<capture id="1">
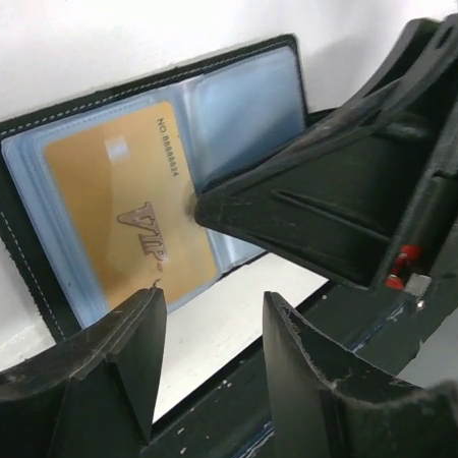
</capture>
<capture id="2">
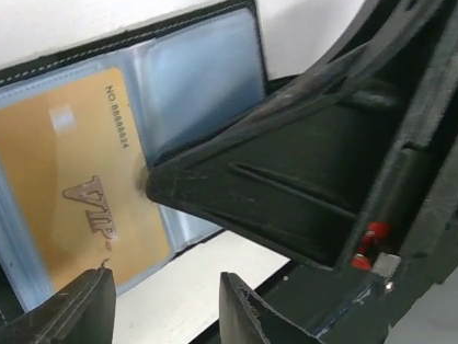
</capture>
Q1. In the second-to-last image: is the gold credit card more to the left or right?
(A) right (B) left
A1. B

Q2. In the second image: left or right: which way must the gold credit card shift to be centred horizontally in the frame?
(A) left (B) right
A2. B

